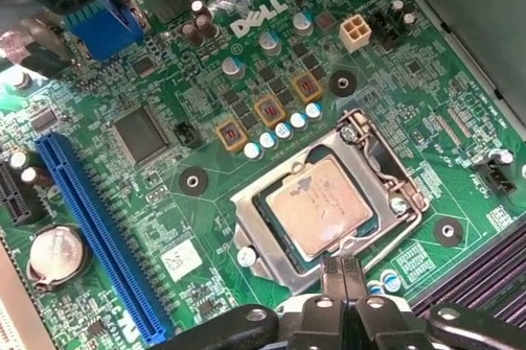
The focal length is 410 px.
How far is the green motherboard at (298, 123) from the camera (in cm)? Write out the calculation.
Actual size: about 16.1 cm
Endpoints: (128, 243), (438, 25)
Apparent size = sqrt((438 - 128)^2 + (243 - 25)^2) = 379 px
Depth = focal length * actual size / apparent size = 410 * 16.1 / 379 = 17.4 cm
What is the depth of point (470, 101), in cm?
17.9
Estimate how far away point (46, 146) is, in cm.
16.2
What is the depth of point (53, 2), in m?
0.12
